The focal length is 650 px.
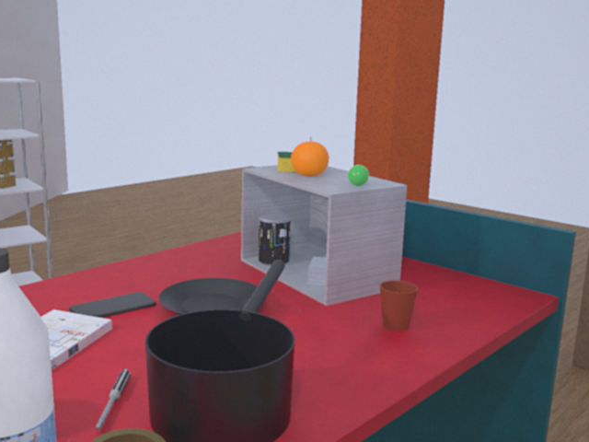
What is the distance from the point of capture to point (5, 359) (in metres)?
0.540

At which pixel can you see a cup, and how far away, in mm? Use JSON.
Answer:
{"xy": [398, 304], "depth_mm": 1170}

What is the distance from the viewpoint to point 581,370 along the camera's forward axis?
266.5 cm

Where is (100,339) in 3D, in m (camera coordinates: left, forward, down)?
(0.336, 1.109, 0.206)

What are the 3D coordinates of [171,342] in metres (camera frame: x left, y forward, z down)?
(0.178, 0.928, 0.175)

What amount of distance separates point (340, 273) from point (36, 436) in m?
0.799

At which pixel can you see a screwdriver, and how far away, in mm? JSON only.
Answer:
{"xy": [114, 396], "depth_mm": 905}

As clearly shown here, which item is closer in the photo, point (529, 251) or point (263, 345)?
point (263, 345)

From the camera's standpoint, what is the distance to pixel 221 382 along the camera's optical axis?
773mm

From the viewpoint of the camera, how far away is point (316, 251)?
5.349ft

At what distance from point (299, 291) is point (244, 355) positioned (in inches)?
16.24

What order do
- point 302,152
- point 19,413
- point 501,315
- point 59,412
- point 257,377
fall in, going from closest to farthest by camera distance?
point 19,413, point 257,377, point 59,412, point 501,315, point 302,152

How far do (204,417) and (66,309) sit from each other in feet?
1.831

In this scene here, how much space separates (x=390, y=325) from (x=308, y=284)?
0.254m

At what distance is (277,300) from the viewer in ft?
4.317

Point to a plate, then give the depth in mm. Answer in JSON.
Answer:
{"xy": [207, 295], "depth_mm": 1321}

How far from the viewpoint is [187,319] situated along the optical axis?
942 millimetres

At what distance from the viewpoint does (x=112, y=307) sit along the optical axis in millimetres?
1230

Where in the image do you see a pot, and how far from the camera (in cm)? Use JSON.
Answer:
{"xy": [223, 394], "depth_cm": 77.8}

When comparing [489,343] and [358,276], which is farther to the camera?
[358,276]

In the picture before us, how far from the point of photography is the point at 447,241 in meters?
1.543
